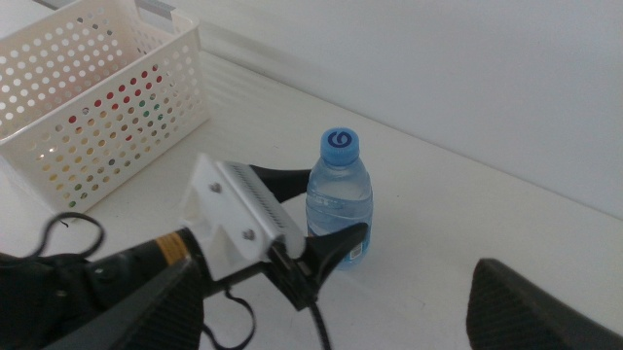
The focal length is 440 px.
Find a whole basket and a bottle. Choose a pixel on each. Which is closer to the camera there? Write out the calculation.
Whole basket: at (102, 98), depth ≈ 46.0 cm
Bottle: at (338, 199), depth ≈ 37.4 cm
Compare the depths: 37.4 < 46.0
Closer: bottle
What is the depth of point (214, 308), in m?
0.437
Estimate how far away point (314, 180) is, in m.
0.378
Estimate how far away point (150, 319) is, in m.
0.088
